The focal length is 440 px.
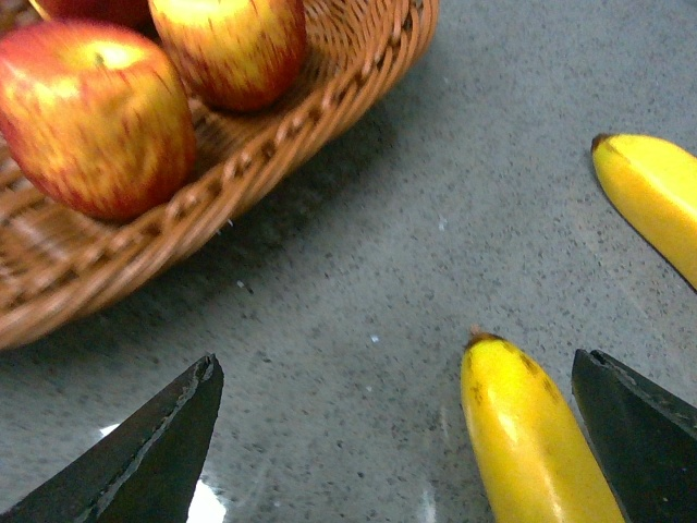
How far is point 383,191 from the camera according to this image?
0.236 meters

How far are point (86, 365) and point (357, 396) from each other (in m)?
0.118

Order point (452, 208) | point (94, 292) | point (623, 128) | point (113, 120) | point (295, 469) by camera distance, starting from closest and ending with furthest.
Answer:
point (94, 292), point (113, 120), point (295, 469), point (452, 208), point (623, 128)

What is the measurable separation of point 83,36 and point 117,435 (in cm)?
15.2

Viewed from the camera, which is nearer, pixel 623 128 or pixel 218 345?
pixel 218 345

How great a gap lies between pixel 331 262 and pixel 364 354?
1.92 inches

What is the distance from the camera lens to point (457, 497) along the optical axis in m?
0.170

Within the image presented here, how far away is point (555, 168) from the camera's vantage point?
0.821ft

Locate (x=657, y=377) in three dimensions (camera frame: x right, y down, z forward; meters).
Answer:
(0.140, 0.050, 0.195)

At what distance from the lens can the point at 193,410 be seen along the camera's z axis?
0.085 meters

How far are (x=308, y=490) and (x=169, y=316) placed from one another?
97 mm

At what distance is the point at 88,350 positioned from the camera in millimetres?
189

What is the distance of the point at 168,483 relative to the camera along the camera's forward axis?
77 millimetres

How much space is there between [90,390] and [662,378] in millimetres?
252

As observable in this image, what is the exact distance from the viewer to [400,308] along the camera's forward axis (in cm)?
20.5

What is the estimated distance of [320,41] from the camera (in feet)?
0.834

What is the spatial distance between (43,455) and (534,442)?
18.6cm

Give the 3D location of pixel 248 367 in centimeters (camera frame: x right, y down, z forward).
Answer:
(-4.4, 4.4, 18.9)

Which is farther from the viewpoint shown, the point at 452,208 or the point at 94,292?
the point at 452,208

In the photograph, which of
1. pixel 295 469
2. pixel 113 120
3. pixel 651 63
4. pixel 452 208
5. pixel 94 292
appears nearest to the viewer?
pixel 94 292

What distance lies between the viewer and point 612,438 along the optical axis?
3.48 inches

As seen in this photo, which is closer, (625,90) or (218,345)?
(218,345)

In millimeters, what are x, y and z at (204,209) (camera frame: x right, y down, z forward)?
(-47, -18, 140)
